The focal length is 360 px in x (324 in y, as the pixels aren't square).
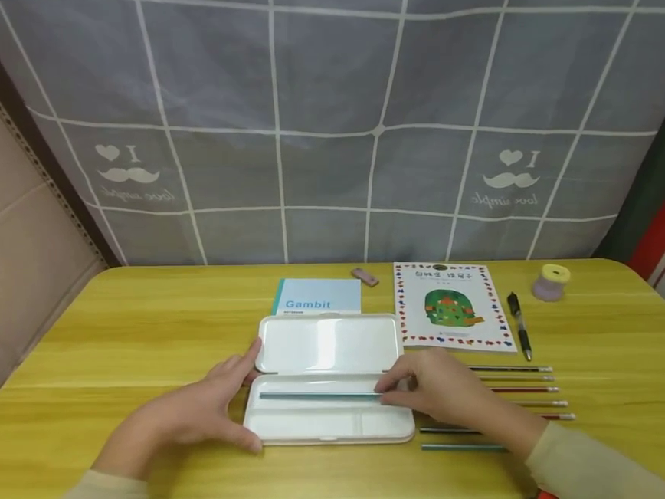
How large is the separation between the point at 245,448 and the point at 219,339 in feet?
0.615

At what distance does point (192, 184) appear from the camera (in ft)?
1.959

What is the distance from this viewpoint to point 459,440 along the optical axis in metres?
0.404

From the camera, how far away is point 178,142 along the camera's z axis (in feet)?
1.782

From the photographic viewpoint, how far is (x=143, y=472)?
1.090 ft

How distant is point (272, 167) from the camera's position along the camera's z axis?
1.924 feet

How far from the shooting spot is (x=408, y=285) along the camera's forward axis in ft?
2.006

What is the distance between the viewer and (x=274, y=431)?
417 millimetres

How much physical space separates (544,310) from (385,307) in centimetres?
24.9

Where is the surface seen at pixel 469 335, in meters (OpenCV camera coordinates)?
(0.202, 0.141, 0.520)

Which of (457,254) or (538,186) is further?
(457,254)

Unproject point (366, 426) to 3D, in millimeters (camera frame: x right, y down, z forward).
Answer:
(40, 233, 419)

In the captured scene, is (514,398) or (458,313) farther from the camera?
(458,313)

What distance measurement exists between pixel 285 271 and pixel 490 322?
0.366 meters

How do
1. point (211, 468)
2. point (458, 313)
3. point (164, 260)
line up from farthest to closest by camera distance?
point (164, 260)
point (458, 313)
point (211, 468)

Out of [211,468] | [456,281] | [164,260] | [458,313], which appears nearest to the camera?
[211,468]

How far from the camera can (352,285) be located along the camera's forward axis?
629mm

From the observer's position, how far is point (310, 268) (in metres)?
0.680

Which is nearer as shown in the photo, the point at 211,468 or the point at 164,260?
the point at 211,468

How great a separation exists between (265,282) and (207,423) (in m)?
0.304

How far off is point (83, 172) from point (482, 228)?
67.3cm

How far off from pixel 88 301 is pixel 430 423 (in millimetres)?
584

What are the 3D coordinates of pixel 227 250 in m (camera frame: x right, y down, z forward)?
(-0.200, 0.003, 0.690)
